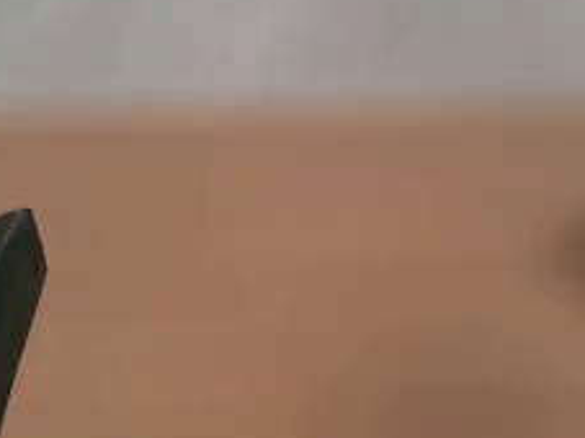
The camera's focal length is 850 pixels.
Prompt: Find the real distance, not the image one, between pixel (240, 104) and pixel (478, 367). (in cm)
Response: 44.7 centimetres.

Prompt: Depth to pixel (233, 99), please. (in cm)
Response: 87.7 centimetres.

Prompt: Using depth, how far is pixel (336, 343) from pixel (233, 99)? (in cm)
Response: 41.4 centimetres.

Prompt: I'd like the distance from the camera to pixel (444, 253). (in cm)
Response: 63.0 centimetres.

